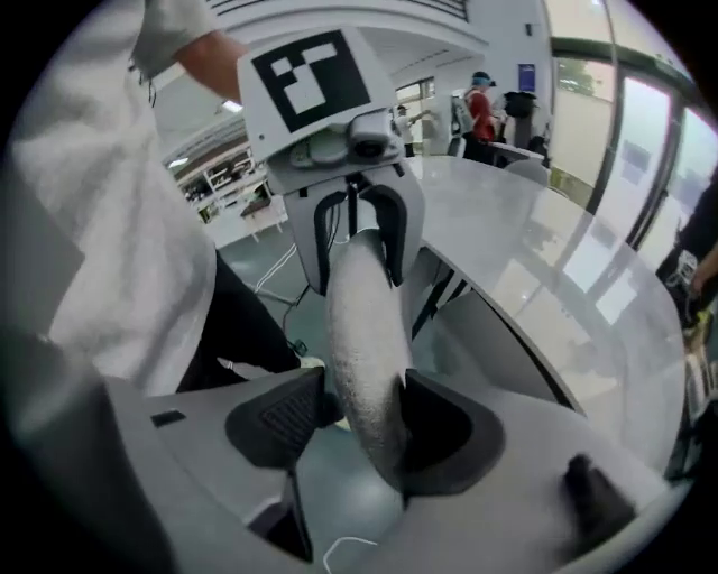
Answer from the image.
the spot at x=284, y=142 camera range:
88 mm
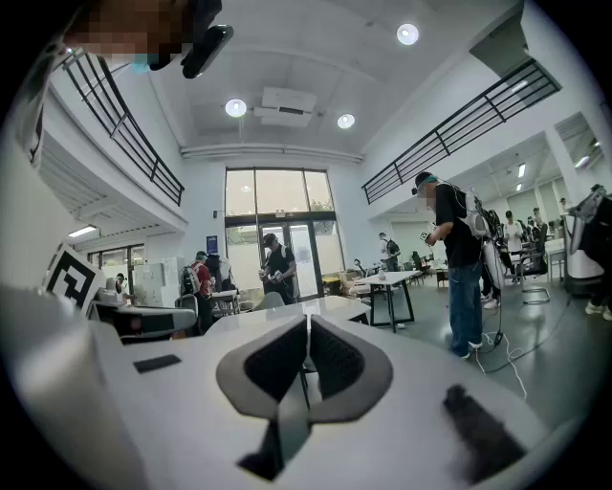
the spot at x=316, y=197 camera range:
5031 mm
